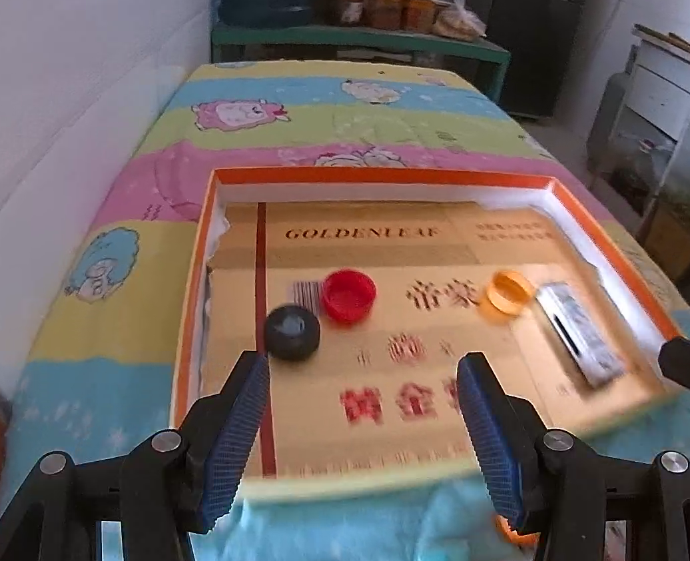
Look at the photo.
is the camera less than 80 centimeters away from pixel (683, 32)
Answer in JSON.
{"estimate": false}
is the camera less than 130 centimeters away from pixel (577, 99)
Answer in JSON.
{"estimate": false}
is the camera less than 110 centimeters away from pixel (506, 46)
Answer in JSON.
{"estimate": false}
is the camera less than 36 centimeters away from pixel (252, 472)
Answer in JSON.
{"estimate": true}
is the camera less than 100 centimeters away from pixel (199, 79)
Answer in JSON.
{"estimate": true}
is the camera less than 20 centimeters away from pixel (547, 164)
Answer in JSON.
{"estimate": false}
